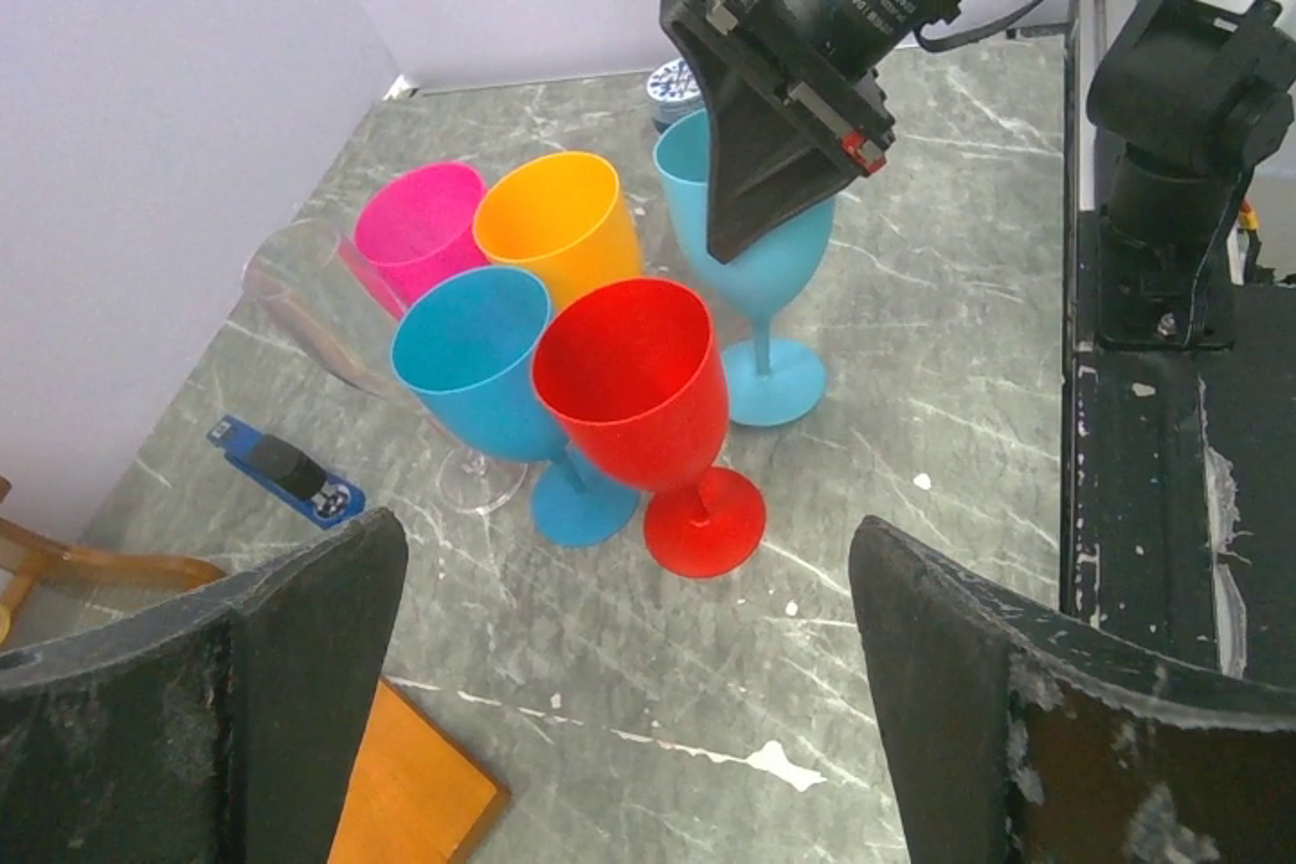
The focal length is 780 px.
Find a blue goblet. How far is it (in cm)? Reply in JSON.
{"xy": [778, 378], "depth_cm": 48.5}
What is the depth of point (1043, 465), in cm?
43.1
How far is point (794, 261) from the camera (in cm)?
38.2
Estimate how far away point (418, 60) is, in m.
0.881
